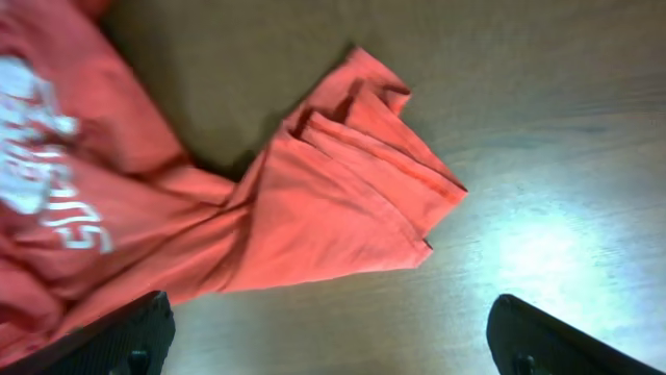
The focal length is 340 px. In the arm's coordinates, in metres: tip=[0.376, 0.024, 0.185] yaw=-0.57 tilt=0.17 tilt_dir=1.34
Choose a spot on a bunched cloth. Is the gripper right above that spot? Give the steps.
Bunched cloth: pixel (333, 198)
Going straight down, the gripper lands at: (344, 168)
Error right in the image ≈ -0.009 m
Error up in the image ≈ -0.026 m
Image right, in the arm's axes = (cos(yaw), sin(yaw)) = (cos(-0.57), sin(-0.57)) = (0.842, -0.540)
Image up, in the arm's axes = (-sin(yaw), cos(yaw)) = (0.540, 0.842)
Move = error right × image right + error up × image up = -0.009 × (0.842, -0.540) + (-0.026) × (0.540, 0.842) = (-0.022, -0.017) m
New position = tip + move = (0.376, 0.024) + (-0.022, -0.017) = (0.354, 0.007) m
Distance to move = √((-0.022)² + (-0.017)²) = 0.028 m
Lined up (within 0.02 m)? 0.028 ≥ 0.02, so no
